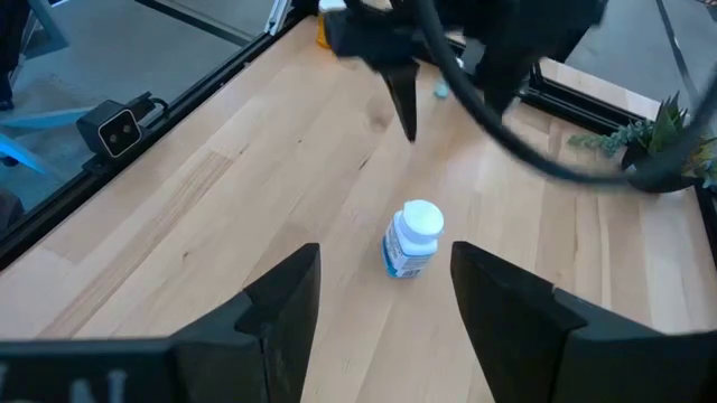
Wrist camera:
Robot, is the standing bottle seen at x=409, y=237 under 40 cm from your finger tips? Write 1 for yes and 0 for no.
1
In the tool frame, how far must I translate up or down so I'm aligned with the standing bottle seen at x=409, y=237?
down by 9.8 cm
